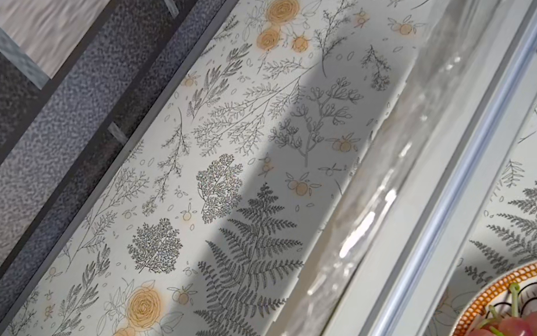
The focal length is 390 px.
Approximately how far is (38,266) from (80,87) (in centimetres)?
21.2

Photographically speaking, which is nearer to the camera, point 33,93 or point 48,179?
point 33,93

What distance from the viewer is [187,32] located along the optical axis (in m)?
0.517

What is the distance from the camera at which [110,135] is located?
462mm

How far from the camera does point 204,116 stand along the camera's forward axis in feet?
1.497

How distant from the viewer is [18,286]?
0.415 metres

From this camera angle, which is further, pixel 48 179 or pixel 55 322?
pixel 48 179

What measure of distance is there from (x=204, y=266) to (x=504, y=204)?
261 millimetres

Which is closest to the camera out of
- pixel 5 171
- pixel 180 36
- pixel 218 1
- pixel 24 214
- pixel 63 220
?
pixel 5 171

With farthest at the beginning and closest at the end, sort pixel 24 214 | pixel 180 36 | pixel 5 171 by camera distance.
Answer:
1. pixel 180 36
2. pixel 24 214
3. pixel 5 171

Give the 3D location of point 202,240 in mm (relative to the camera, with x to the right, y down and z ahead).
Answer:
(-70, 70, 392)

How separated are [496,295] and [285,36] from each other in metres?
0.321

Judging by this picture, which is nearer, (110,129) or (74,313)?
(74,313)

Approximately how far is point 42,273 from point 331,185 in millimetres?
334

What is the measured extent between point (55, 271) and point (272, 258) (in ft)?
0.809

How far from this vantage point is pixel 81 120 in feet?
1.370

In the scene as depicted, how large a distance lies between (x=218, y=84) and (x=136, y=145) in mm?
118

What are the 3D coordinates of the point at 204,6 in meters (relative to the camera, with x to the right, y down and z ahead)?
(-0.088, -0.197, 0.531)

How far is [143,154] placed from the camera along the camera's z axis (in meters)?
0.447

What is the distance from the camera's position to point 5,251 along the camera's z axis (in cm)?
38.3

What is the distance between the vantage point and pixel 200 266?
380 millimetres

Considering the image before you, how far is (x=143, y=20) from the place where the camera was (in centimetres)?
44.9

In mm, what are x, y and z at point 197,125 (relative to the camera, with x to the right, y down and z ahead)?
(-85, -45, 452)
